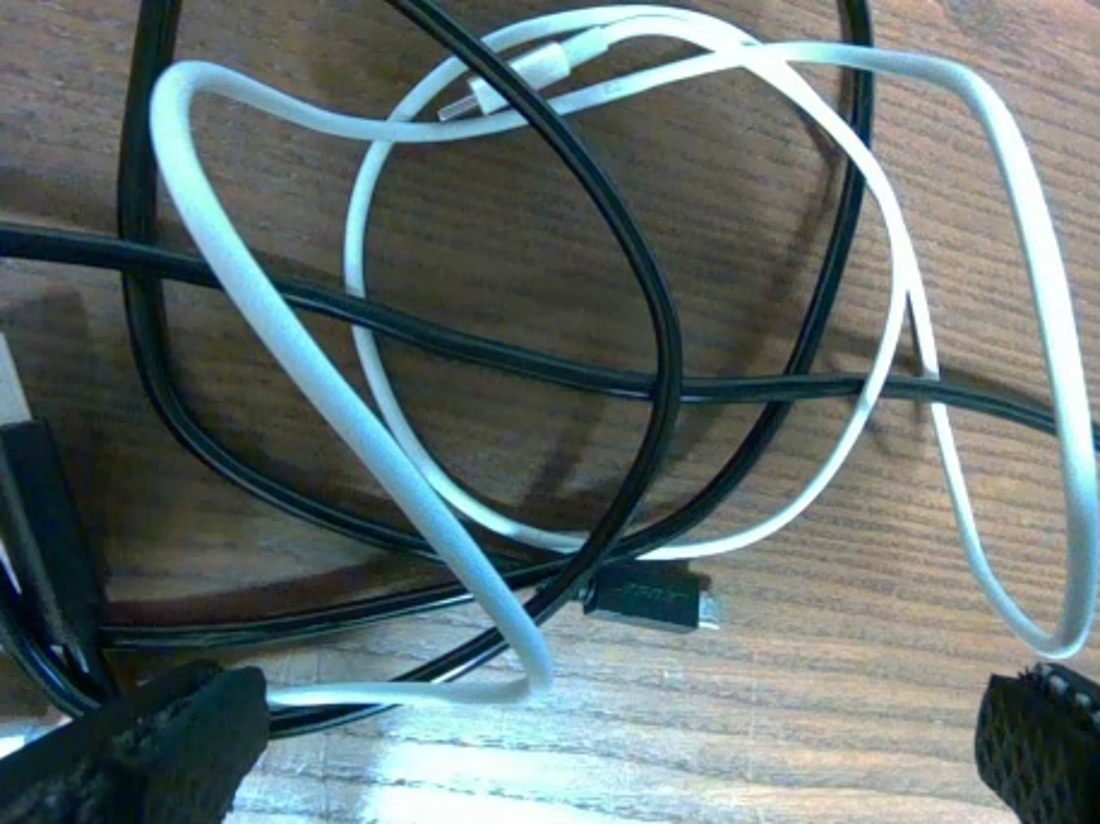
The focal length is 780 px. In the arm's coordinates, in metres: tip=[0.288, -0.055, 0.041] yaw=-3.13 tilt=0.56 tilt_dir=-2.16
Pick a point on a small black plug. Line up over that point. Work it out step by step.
Small black plug: at (647, 596)
Spot straight below the gripper: (553, 640)
Error right in the image ≈ 0.020 m
Error up in the image ≈ 0.004 m
Image right, in the arm's axes = (cos(yaw), sin(yaw)) = (cos(-3.13), sin(-3.13)) = (-1.000, -0.012)
Image up, in the arm's axes = (-sin(yaw), cos(yaw)) = (0.012, -1.000)
Move = error right × image right + error up × image up = 0.020 × (-1.000, -0.012) + 0.004 × (0.012, -1.000) = (-0.020, -0.004) m
New position = tip + move = (0.288, -0.055) + (-0.020, -0.004) = (0.268, -0.059) m
Distance to move = √((-0.020)² + (-0.004)²) = 0.02040 m
Lined up already (within 0.02 m)? 0.02040 ≥ 0.02, so no
